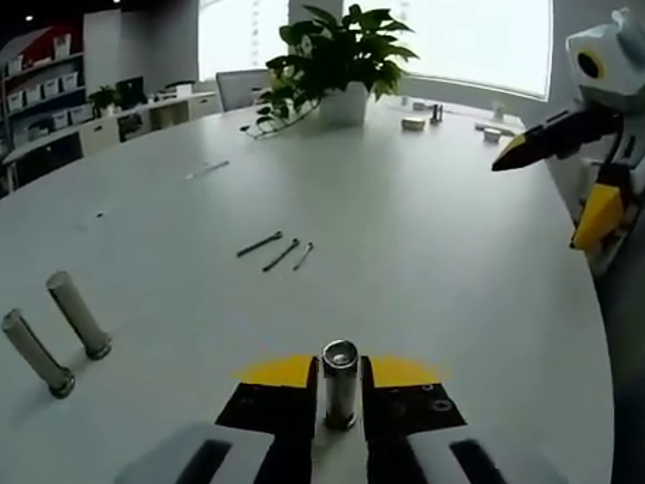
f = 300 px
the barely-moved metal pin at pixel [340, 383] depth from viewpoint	10.9 cm
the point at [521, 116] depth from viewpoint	169.5 cm
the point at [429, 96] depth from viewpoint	205.0 cm
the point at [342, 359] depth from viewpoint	10.8 cm
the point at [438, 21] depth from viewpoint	172.0 cm
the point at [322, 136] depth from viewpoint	67.6 cm
